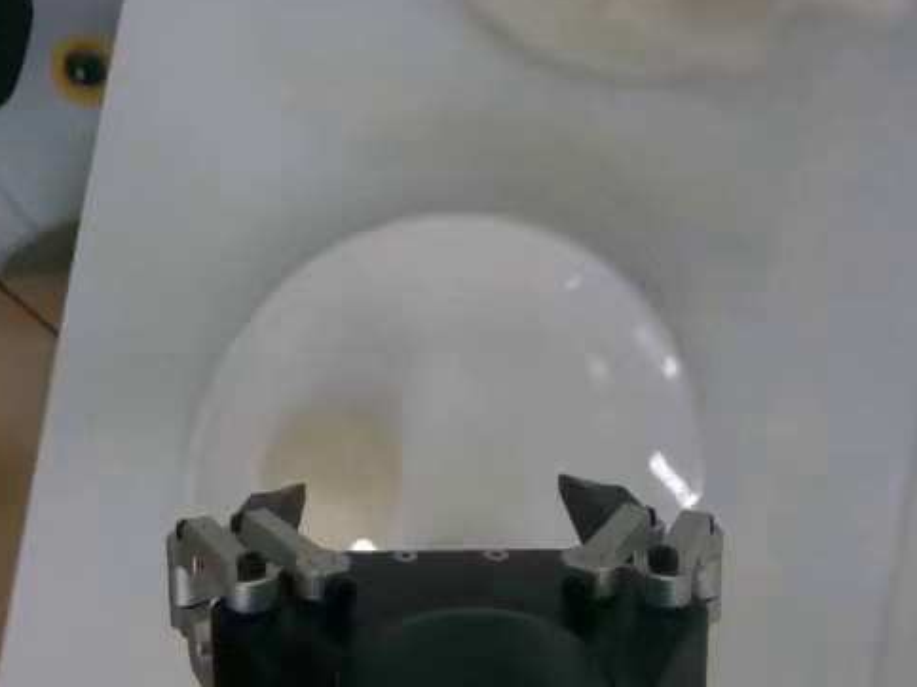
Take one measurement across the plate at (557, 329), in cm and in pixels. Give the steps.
Physical size ~ 28.5 cm
Edges: (210, 387), (683, 376)
Size in pixels = sqrt((683 - 210)**2 + (387 - 376)**2) = 473 px
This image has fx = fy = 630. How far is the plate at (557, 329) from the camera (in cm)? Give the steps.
Depth = focal length * physical size / size in pixels = 630 * 28.5 / 473 = 38.0 cm
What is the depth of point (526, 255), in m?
0.375
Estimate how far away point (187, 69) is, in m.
0.351
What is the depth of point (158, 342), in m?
0.352
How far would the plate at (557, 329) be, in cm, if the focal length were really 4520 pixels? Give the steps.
Depth = focal length * physical size / size in pixels = 4520 * 28.5 / 473 = 272.3 cm
